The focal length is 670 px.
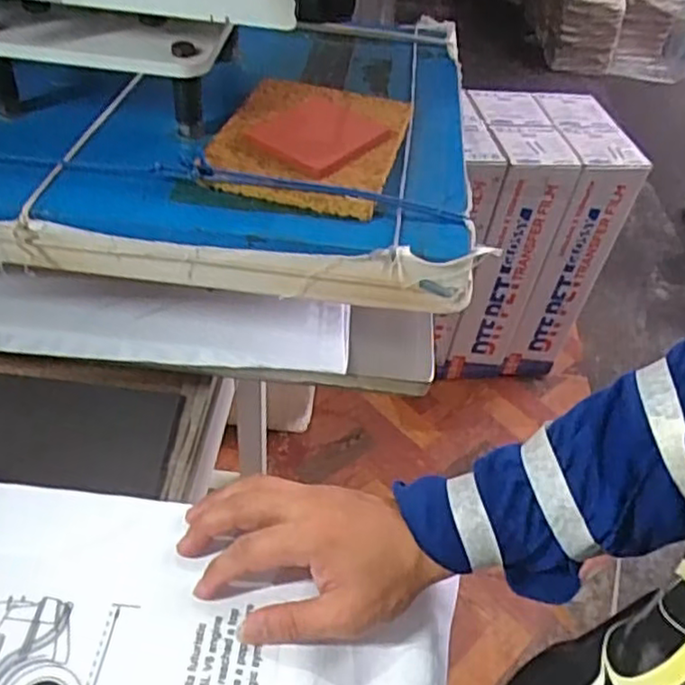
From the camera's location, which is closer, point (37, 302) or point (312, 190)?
point (312, 190)

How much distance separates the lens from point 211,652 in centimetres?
39.3

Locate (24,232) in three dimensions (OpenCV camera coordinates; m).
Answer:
(-0.229, -0.080, 0.484)

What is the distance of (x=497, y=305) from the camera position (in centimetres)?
166.9

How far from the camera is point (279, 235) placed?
0.479 meters

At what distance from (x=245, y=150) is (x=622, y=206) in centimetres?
120.3

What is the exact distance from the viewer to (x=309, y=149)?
537mm

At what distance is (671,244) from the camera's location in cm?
256.9

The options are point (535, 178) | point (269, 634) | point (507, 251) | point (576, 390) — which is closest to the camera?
point (269, 634)

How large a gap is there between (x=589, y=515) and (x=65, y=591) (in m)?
0.315

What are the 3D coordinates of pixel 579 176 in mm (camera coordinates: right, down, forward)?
(497, -348, 1405)

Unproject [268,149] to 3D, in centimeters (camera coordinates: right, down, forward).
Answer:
(-5.8, -15.2, 52.7)

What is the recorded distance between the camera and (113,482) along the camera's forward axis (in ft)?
1.925

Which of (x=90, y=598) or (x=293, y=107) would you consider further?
(x=293, y=107)

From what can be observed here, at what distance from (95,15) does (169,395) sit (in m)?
0.331

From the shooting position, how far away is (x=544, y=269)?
160.8 centimetres

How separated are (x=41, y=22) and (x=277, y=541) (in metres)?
0.436

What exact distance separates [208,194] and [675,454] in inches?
14.11

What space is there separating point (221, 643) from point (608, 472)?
24.5cm

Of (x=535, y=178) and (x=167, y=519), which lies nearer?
(x=167, y=519)

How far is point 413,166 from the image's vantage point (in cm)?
56.1

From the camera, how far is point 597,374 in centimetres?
197.2

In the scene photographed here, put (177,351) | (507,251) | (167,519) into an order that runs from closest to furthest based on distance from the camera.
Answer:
(167,519) → (177,351) → (507,251)
